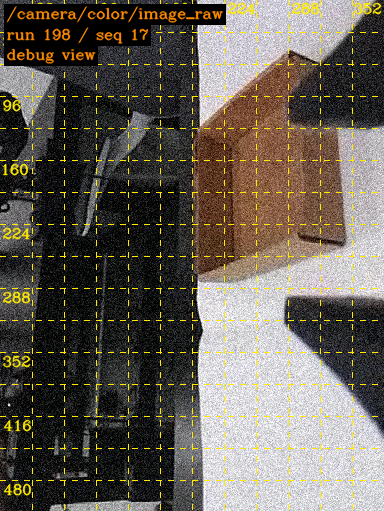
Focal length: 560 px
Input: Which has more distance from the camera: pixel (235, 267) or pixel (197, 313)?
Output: pixel (197, 313)
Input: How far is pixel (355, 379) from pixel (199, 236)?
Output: 16.9 in
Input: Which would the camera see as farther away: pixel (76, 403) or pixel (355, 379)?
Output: pixel (76, 403)
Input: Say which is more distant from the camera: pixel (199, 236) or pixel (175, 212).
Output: pixel (175, 212)
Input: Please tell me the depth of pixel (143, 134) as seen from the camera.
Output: 56.3 in
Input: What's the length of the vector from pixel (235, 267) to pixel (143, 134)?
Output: 40.4 in
